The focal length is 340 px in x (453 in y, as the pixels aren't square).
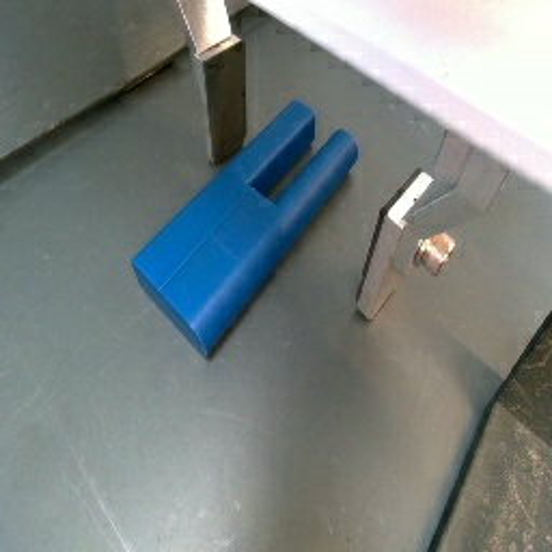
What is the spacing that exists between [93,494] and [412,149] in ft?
0.584

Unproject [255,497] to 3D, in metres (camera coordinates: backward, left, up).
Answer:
(-0.103, 0.004, -0.050)

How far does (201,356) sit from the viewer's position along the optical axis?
0.123 meters

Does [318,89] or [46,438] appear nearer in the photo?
[46,438]

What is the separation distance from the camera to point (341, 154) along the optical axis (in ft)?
0.498

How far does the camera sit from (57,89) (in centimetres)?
16.8

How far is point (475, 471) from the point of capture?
10.0 centimetres

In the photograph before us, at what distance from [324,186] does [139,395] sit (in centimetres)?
9.6

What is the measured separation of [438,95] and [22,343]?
5.74 inches

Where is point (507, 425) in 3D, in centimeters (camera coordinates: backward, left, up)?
(-10.6, -7.5, -3.5)

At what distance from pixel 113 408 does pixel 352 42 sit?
11.0cm

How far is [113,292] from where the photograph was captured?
135 mm

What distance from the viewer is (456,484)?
0.104m

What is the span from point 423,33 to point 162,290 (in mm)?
94

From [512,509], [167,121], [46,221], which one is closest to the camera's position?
[512,509]

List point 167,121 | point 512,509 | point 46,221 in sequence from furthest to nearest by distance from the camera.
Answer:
point 167,121
point 46,221
point 512,509

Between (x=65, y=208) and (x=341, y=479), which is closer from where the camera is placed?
(x=341, y=479)

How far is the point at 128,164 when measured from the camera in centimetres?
16.8

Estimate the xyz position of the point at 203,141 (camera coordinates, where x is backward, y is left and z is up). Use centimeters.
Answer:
(-17.6, 3.4, 5.4)

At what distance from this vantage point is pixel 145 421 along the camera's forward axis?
11.3cm

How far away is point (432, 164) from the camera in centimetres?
17.0

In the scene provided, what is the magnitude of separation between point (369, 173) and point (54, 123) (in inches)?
6.24

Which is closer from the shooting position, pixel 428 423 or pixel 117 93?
pixel 428 423
